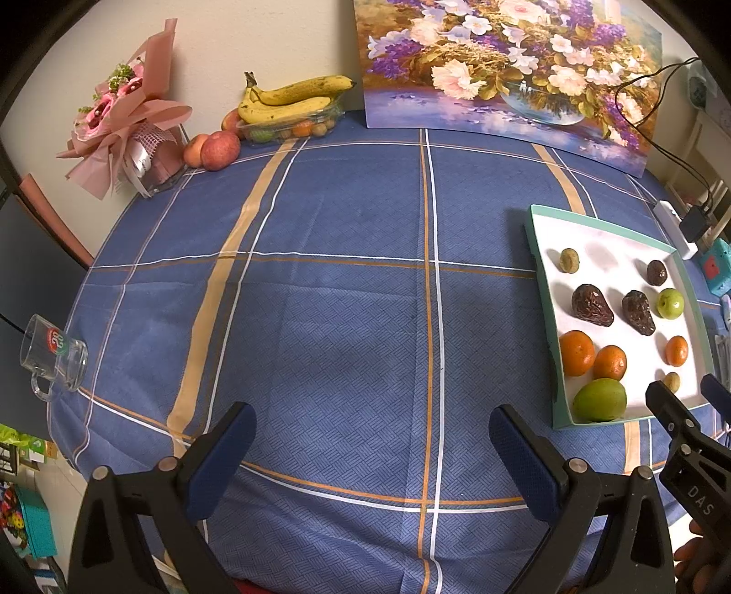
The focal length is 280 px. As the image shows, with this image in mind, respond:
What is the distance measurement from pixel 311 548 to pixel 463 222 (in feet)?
1.112

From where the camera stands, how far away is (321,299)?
0.834ft

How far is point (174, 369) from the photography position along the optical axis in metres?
0.235

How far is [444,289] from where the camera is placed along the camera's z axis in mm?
248

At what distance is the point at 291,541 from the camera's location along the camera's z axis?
0.525ft

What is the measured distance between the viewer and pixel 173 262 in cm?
30.2

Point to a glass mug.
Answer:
(54,360)

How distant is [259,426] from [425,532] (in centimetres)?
15.6

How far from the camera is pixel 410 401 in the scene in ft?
0.680

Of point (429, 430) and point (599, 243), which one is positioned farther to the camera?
point (599, 243)

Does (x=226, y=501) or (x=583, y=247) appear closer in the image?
(x=226, y=501)

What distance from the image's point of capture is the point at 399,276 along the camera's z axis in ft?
0.844

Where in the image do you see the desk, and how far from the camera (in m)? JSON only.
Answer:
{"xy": [342, 273], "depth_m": 0.265}

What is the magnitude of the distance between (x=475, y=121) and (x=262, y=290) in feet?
1.388

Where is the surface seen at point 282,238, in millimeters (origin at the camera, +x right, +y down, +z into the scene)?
(-98, -93, 293)

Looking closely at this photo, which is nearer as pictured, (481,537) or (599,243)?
(481,537)

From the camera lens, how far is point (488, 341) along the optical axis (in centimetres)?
22.2

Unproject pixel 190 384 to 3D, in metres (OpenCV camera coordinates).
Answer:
(-0.173, 0.061, 0.227)

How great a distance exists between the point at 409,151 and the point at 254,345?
331 mm
